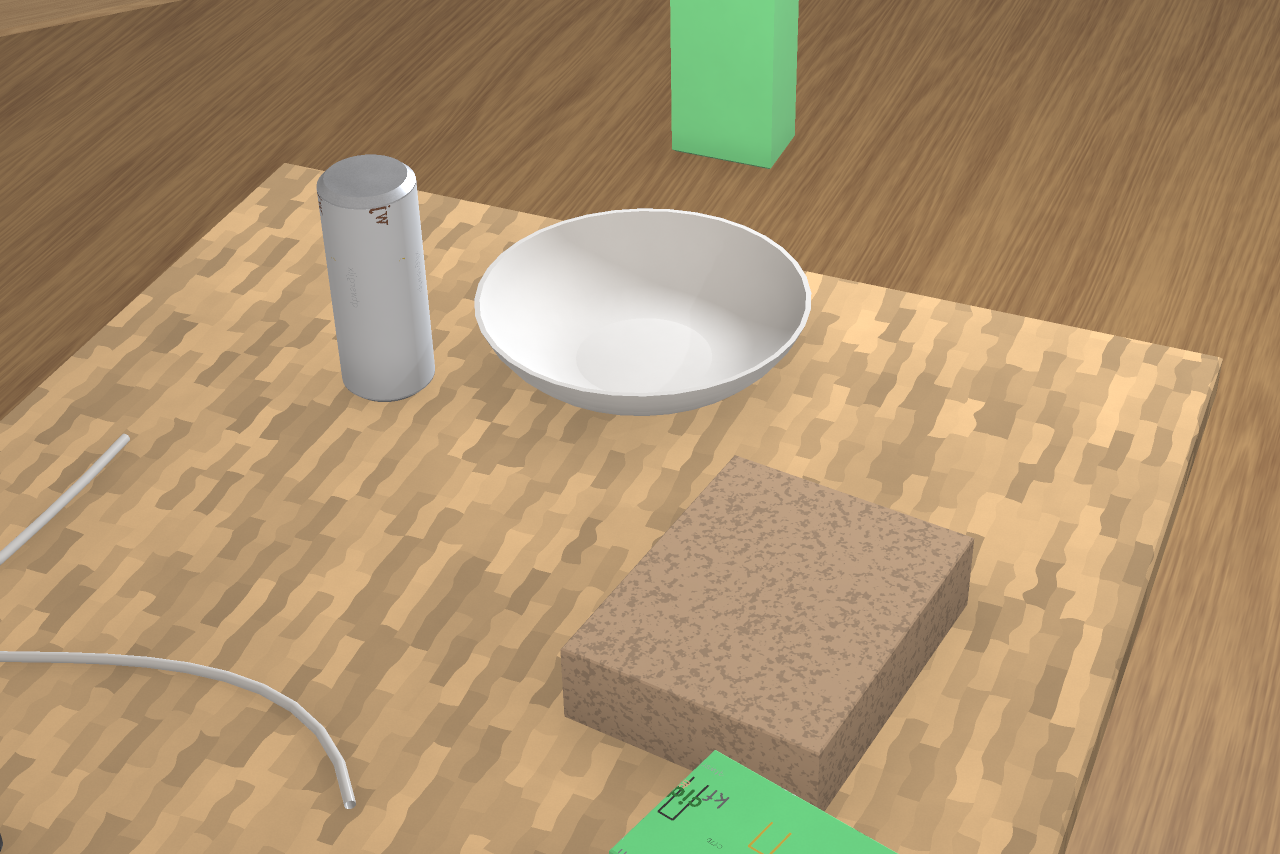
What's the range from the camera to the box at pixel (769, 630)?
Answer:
Roughly 92 centimeters from the viewpoint.
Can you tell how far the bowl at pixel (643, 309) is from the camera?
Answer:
120 centimeters, roughly.
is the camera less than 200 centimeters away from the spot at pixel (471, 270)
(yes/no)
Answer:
Yes.
